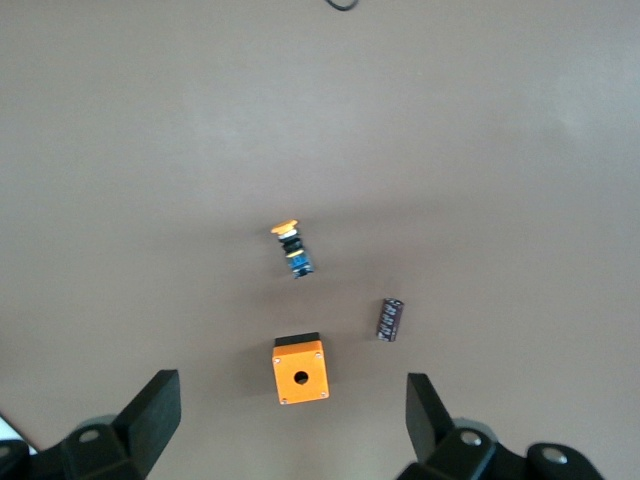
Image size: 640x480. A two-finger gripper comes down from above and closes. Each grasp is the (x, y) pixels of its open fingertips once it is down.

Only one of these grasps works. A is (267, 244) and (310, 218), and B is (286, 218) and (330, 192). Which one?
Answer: A

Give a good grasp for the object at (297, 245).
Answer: [[279, 253], [308, 240]]

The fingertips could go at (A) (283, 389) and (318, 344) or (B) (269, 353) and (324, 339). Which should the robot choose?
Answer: B

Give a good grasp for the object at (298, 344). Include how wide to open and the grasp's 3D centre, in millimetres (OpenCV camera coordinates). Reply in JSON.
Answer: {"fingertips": [[271, 371], [330, 362]], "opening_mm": 90, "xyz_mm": [-33, 190, 584]}

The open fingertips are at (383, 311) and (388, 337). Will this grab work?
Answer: No

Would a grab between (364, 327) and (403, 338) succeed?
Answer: Yes

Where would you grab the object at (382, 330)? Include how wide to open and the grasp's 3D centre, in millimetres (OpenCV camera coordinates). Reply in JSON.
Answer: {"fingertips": [[373, 314], [402, 320]], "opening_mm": 47, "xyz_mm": [102, 119, 607]}

